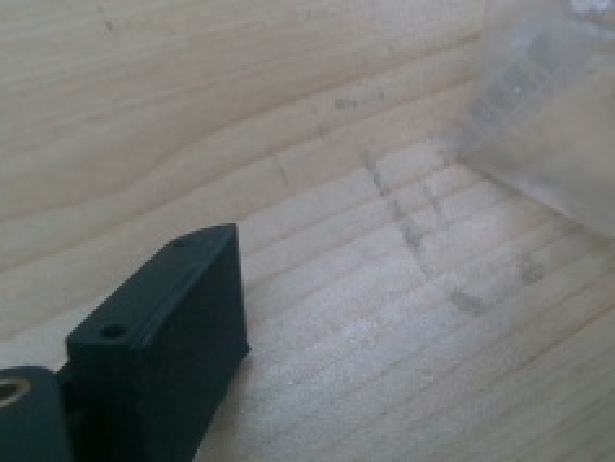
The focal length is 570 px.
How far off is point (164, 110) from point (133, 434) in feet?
0.29

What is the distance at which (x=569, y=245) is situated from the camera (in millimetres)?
121

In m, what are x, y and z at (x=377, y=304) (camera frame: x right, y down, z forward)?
(0.015, 0.015, 0.117)

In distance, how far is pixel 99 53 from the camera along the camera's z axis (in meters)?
0.14

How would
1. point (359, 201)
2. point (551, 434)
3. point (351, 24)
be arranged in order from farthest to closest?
1. point (351, 24)
2. point (359, 201)
3. point (551, 434)

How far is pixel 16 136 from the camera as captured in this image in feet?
0.44

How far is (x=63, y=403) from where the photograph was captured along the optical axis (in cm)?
6.5

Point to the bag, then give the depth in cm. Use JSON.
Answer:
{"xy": [603, 81], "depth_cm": 13.7}

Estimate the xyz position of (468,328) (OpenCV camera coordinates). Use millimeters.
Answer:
(34, 20, 114)

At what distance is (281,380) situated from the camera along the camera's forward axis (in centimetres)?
11.2

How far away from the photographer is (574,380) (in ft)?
0.36

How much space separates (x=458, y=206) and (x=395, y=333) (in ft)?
0.11

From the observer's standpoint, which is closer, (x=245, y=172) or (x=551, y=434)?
(x=551, y=434)

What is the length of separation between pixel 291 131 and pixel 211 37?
34mm

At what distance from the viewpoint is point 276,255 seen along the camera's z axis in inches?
4.82

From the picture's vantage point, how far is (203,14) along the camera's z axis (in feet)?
0.49

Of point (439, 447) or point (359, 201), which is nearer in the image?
point (439, 447)

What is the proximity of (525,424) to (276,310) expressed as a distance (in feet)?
0.18
